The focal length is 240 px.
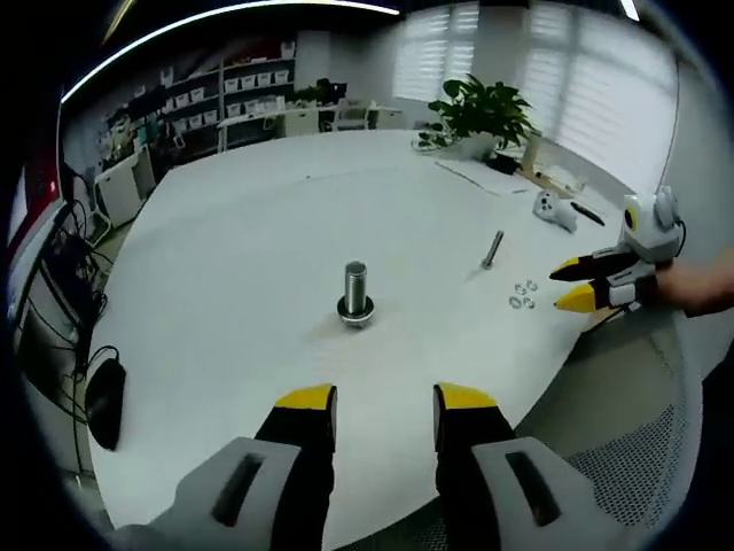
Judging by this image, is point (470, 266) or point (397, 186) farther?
point (397, 186)

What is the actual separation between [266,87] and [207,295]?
212.40 inches

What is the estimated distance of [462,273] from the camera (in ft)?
1.038

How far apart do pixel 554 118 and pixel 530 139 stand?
4.635ft

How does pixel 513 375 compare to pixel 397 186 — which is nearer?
pixel 513 375

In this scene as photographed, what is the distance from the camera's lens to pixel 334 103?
2825mm

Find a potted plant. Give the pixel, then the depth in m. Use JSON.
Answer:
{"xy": [482, 109], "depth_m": 0.698}

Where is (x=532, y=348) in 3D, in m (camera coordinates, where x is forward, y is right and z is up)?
(0.233, 0.174, -0.080)

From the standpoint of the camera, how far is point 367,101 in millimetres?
2640

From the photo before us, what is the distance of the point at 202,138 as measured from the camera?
3.127 m

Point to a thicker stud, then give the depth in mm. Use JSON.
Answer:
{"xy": [356, 293], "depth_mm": 213}

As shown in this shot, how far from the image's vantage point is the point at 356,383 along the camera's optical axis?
7.76 inches

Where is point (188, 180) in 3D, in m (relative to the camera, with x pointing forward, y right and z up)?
(0.532, -0.605, 0.308)

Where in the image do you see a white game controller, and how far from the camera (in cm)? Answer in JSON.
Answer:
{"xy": [555, 209], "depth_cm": 47.9}

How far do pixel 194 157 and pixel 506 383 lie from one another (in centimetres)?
535.3

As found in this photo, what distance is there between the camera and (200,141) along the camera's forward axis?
3.119m

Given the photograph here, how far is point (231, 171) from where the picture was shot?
1.859 feet

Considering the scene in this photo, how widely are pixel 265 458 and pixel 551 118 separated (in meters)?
2.703

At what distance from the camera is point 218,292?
9.95 inches

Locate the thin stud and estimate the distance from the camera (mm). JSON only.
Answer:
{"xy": [492, 248], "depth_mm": 311}

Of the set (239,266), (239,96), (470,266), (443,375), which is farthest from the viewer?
(239,96)
